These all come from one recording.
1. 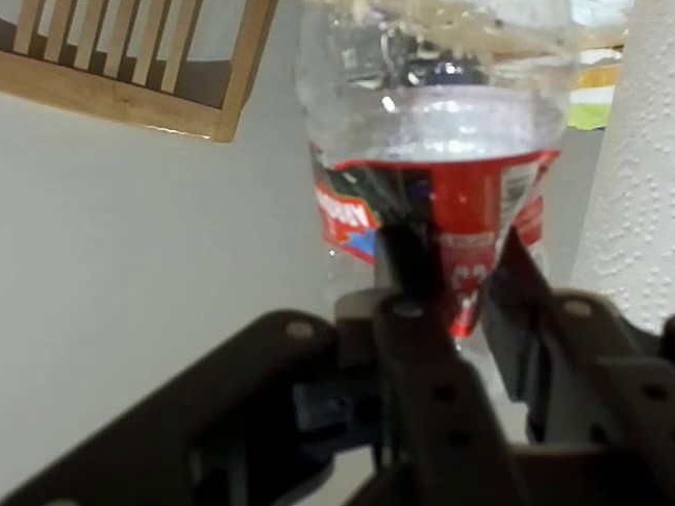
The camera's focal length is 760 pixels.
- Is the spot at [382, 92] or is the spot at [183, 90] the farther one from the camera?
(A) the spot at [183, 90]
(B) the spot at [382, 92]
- A
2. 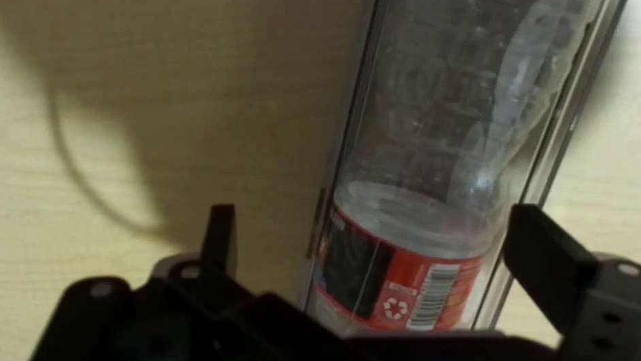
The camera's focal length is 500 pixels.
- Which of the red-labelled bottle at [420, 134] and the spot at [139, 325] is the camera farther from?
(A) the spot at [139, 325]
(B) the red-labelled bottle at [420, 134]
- B
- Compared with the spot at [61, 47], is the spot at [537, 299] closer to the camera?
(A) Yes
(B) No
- A
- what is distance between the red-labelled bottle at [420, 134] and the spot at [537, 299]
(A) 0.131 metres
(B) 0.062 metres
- B
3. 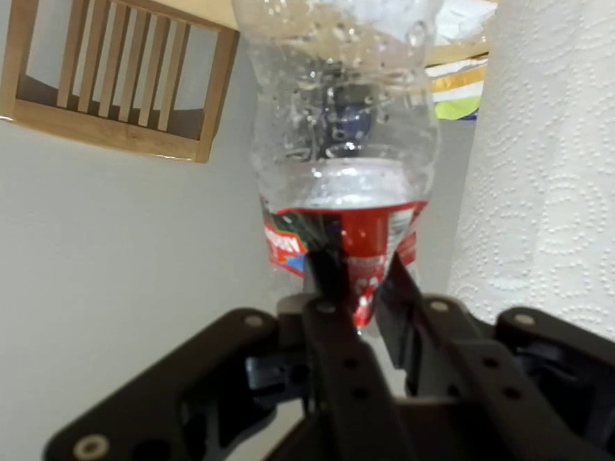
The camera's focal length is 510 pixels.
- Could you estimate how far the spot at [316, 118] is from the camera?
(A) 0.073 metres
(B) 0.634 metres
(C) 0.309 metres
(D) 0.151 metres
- D
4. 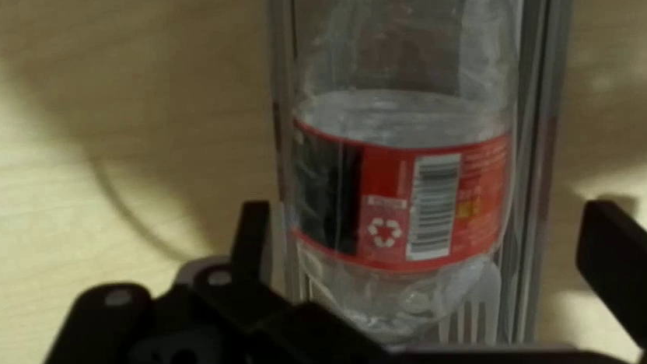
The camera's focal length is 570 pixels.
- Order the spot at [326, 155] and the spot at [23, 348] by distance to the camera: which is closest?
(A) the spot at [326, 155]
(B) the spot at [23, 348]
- A
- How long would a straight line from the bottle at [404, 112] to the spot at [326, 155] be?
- 0.023 metres.
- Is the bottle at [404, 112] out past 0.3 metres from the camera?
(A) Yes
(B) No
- B
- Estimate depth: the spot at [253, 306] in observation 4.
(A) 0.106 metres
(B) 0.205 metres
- A
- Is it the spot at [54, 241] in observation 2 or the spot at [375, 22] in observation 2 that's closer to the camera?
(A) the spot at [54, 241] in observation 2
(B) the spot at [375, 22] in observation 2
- B
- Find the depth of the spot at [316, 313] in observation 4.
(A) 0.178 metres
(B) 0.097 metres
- B
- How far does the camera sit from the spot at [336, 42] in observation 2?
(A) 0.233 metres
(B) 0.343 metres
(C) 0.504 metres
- A
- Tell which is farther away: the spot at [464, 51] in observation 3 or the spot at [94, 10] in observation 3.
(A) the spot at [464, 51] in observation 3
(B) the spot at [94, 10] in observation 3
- B
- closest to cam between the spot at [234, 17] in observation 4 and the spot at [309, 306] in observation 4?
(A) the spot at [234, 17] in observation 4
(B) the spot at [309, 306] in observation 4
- B
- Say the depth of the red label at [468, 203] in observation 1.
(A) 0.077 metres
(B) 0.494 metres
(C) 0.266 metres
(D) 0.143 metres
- D
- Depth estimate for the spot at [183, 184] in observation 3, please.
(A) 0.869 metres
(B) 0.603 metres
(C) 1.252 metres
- C
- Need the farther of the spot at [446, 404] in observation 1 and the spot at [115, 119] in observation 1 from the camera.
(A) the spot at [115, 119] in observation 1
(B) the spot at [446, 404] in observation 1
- A
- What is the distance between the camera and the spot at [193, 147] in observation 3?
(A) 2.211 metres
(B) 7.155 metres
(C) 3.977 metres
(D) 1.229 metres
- D
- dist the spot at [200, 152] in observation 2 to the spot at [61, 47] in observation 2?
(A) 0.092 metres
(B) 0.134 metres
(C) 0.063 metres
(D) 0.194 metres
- A
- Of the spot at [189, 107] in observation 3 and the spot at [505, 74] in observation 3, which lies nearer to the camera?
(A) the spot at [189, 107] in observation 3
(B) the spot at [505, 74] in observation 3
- B
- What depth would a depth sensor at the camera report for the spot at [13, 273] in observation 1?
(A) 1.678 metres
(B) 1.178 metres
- B
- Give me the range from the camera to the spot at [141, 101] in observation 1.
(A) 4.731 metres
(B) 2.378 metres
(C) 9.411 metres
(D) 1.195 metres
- D
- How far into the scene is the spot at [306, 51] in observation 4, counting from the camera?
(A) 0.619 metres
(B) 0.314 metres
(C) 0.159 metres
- C
